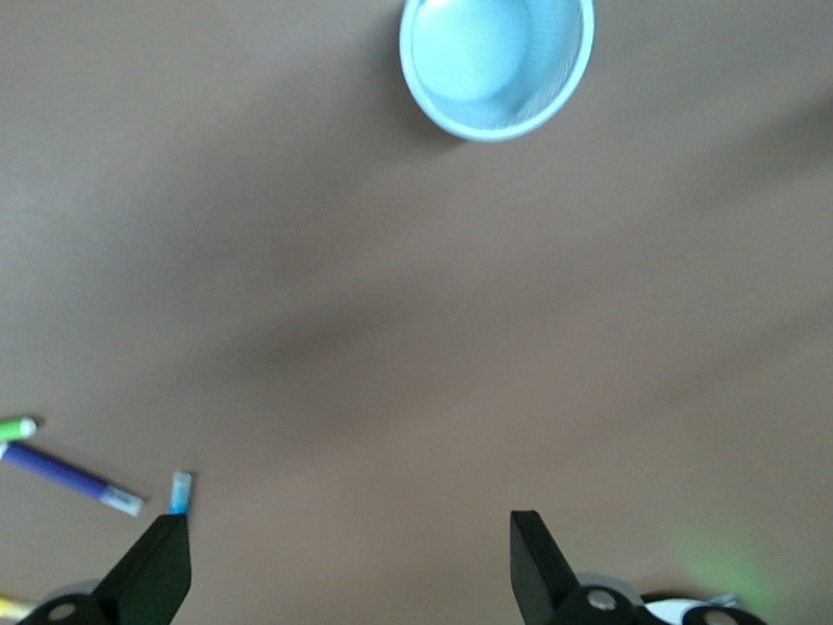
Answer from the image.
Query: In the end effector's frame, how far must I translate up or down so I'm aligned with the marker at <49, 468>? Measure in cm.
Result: 10.8cm down
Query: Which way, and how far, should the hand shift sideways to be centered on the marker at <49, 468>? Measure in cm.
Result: 29.0cm left
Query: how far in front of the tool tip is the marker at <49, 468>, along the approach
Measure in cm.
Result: approx. 31.6cm
